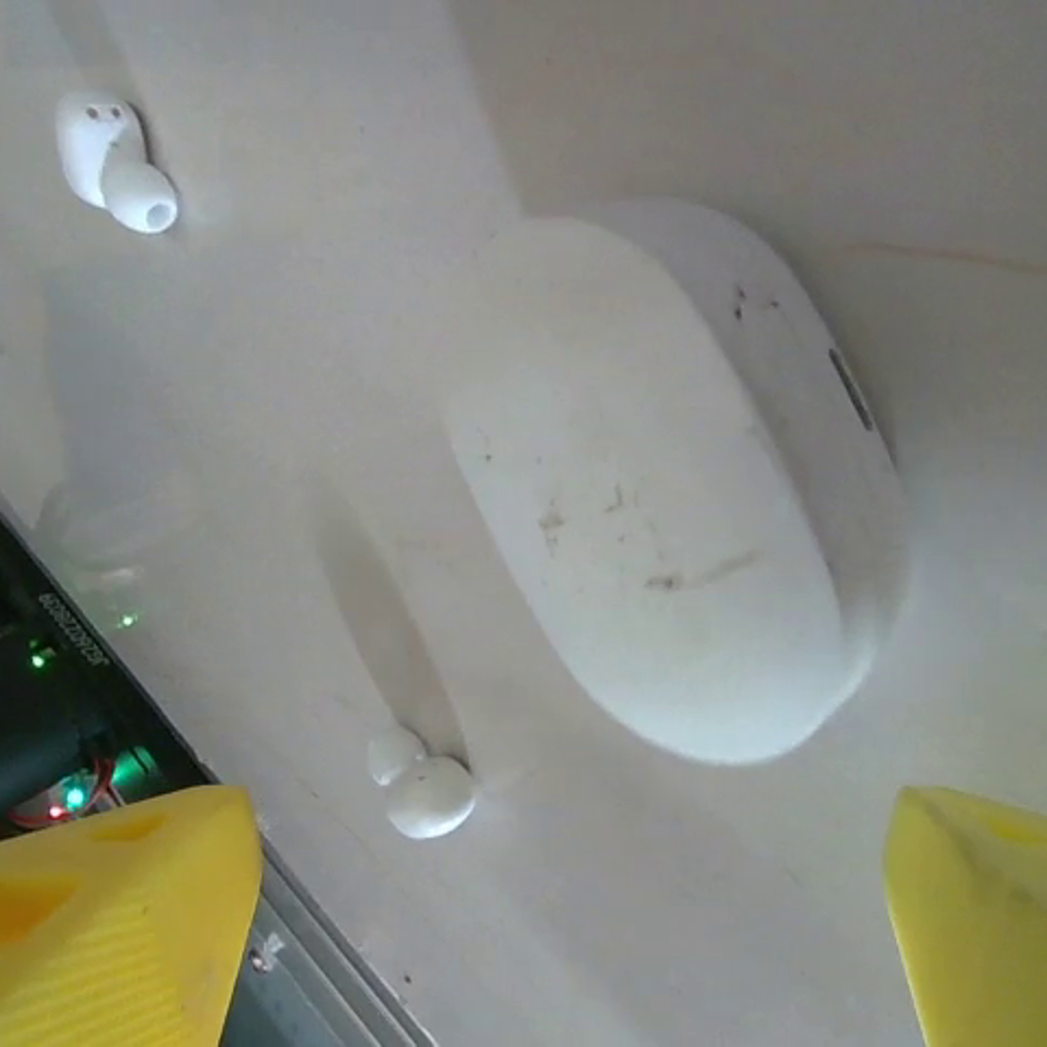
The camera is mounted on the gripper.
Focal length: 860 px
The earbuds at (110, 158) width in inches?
~0.6 inches
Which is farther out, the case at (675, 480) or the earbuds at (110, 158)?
The earbuds
